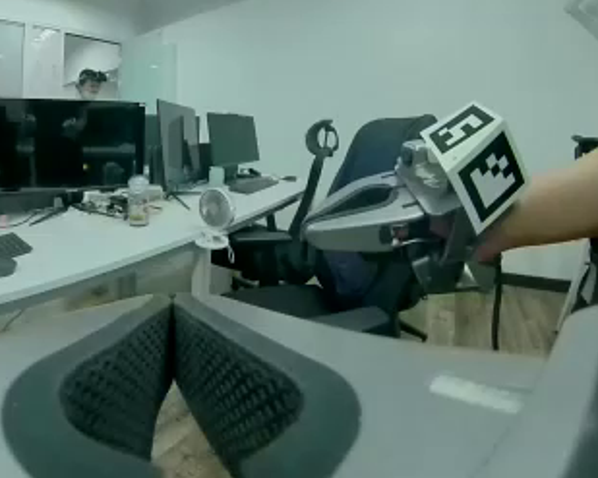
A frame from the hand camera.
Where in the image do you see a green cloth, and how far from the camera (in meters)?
no green cloth in view
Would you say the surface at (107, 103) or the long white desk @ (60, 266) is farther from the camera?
surface at (107, 103)
